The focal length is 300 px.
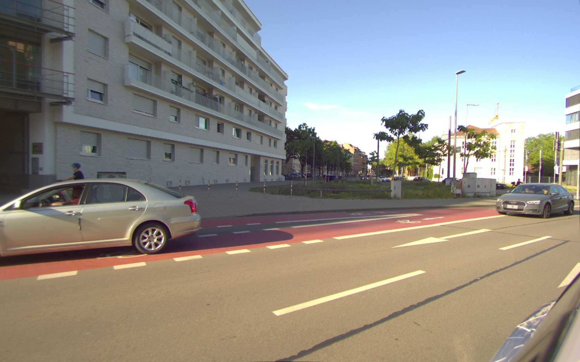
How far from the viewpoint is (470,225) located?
9.84 meters

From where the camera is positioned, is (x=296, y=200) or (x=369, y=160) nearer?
(x=296, y=200)

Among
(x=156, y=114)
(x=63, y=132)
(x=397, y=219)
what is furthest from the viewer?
(x=156, y=114)

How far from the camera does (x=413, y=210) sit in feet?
46.3

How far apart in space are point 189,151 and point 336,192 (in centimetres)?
1458

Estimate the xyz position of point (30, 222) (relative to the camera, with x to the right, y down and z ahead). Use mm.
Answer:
(-4424, 753, 5182)

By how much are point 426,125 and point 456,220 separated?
12349mm

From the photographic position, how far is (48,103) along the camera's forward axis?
16.1m

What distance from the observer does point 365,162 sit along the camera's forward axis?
59.6m

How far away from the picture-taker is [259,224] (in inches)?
379

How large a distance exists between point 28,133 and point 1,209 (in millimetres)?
14811

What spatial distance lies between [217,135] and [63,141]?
15.8m

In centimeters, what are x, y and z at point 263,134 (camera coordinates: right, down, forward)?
(-324, -602, 4370)

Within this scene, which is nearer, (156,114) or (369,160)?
(156,114)

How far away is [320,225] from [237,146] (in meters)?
27.4

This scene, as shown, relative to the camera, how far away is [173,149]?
25.7 meters

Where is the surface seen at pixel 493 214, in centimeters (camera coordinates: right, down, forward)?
(871, 151, 1261)

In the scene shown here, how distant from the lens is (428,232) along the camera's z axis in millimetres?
8549

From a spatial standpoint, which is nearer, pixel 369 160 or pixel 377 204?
pixel 377 204

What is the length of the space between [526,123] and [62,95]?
318ft

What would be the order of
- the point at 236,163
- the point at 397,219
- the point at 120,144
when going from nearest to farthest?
the point at 397,219
the point at 120,144
the point at 236,163

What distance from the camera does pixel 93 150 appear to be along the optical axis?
19.2 m

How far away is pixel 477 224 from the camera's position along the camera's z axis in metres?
10.1
